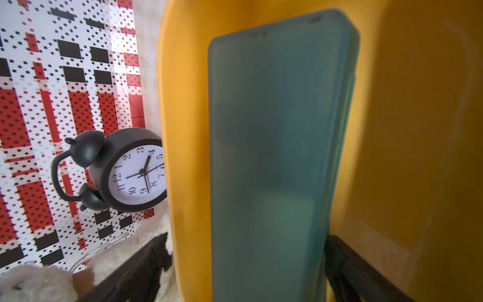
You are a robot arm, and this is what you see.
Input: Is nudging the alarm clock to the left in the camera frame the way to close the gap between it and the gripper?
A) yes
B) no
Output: B)
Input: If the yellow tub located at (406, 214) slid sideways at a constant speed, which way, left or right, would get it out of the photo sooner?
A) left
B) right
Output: B)
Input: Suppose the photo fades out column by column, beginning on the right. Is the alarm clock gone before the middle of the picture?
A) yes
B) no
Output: B)
